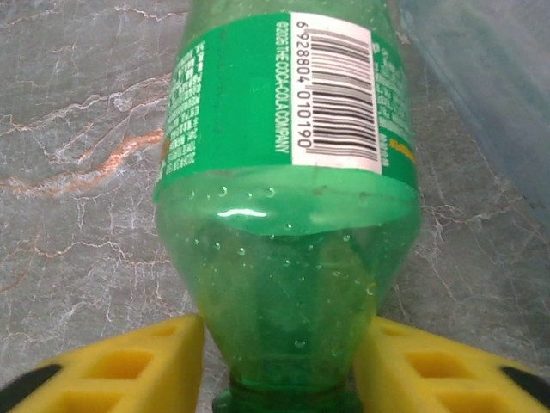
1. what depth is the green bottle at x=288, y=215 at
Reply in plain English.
Depth: 5.6 cm.
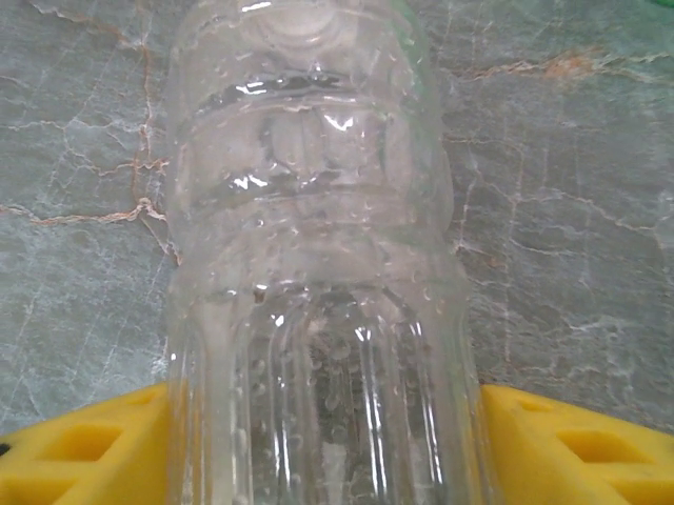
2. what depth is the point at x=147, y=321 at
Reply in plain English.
Depth: 13.1 cm.
